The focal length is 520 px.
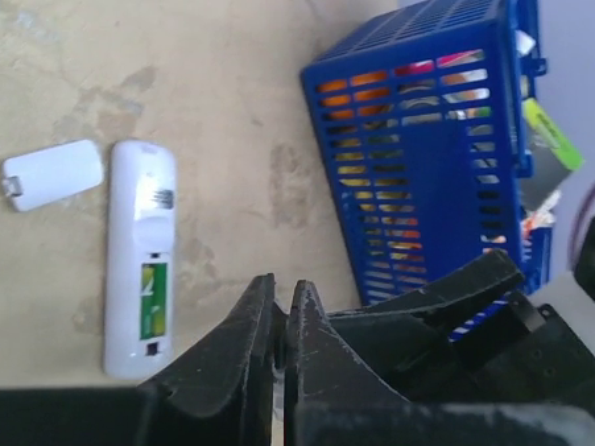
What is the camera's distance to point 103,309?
1.007 feet

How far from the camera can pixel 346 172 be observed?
0.546 m

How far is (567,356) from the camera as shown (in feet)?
0.718

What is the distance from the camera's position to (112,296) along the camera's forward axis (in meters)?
0.302

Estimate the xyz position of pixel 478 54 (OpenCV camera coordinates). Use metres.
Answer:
(0.150, -0.140, 0.417)

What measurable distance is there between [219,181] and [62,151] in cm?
14.1

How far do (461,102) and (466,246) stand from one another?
15.2 cm

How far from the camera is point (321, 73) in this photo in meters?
0.495

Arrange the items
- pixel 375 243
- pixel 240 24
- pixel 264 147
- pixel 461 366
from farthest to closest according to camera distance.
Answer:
pixel 375 243, pixel 264 147, pixel 240 24, pixel 461 366

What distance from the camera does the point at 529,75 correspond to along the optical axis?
628 mm

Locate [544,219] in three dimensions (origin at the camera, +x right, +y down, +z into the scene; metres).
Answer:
(0.333, -0.005, 0.682)

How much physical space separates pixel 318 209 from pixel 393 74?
0.163 metres

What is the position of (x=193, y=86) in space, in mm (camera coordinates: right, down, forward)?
(-76, -100, 375)

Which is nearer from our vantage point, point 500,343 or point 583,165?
point 500,343

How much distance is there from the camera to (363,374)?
0.083 m

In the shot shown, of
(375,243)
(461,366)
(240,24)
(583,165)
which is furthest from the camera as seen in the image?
(583,165)

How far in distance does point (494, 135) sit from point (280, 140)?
7.49 inches

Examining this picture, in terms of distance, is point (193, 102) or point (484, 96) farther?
point (484, 96)

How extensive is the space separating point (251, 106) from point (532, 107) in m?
0.348

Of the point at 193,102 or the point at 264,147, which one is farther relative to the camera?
the point at 264,147

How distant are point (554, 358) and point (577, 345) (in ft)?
0.036

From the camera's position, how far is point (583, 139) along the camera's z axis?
2.339 ft

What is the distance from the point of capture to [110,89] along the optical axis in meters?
0.310
